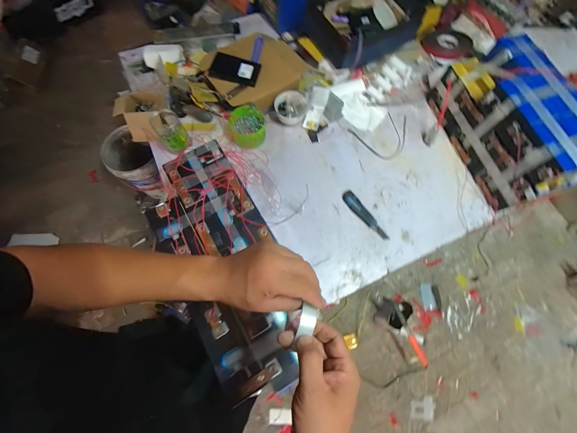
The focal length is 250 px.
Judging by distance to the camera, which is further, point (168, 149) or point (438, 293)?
point (438, 293)

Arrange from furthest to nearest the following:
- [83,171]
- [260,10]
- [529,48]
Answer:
1. [83,171]
2. [260,10]
3. [529,48]

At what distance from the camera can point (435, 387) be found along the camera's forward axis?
4.120 ft

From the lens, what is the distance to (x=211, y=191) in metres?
0.59

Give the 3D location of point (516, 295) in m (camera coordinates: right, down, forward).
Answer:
(1.308, 0.453, 1.433)

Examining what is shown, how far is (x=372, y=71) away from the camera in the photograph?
94.6 centimetres

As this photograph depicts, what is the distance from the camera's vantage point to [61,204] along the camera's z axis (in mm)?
1642

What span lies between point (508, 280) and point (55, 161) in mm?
2998

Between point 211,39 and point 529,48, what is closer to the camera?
point 529,48

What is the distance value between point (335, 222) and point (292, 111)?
43.5 cm

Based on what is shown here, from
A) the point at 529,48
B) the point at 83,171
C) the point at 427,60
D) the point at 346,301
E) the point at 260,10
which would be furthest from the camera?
the point at 83,171

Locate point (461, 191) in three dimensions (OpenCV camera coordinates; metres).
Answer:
(0.562, -0.081, 0.812)

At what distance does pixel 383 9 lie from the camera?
910 mm

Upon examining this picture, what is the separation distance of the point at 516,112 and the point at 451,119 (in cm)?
20.6

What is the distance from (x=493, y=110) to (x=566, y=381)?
1490mm

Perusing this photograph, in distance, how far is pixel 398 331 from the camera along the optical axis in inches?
51.74

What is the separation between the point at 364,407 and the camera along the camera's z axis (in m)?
1.21

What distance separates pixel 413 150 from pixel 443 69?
1.028ft

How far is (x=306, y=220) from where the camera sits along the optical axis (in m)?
0.80

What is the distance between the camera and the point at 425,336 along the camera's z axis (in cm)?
134.0

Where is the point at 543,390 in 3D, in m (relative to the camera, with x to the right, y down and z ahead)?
(1.293, 0.883, 1.269)

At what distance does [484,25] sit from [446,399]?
1693 millimetres

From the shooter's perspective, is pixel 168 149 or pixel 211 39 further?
pixel 211 39
